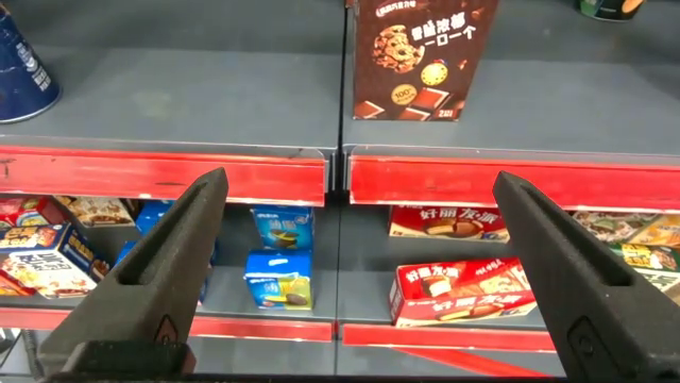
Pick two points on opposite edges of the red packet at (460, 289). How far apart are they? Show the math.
Actual size ≈ 10.0 cm
Edge pixels: (458, 261), (463, 320)
Size in pixels = √((463 - 458)² + (320 - 261)²) = 59 px
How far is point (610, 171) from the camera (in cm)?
28.6
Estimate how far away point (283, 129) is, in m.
0.297
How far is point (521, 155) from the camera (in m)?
0.293
